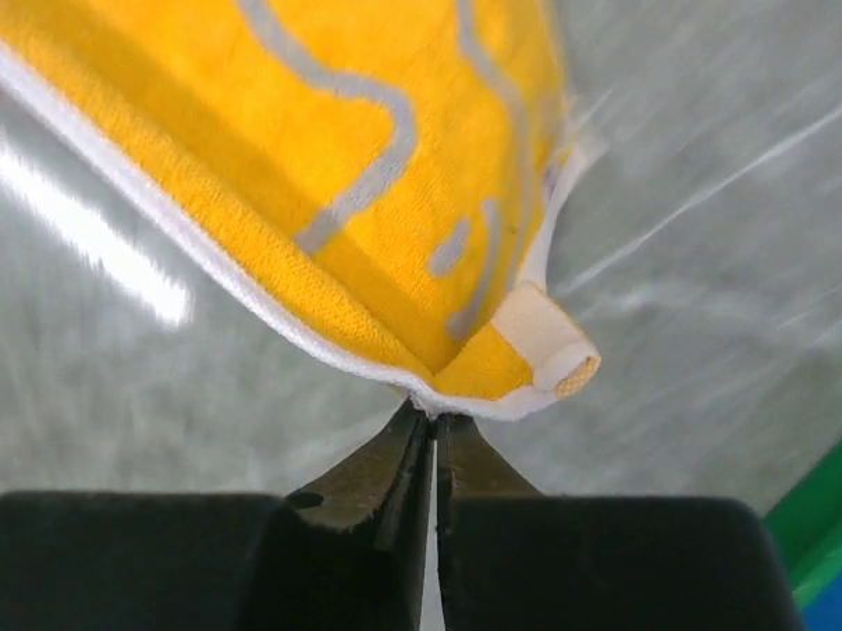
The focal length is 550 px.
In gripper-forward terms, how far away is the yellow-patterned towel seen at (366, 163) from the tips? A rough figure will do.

Approx. 12 cm.

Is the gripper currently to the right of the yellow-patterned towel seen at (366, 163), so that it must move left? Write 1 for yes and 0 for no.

1

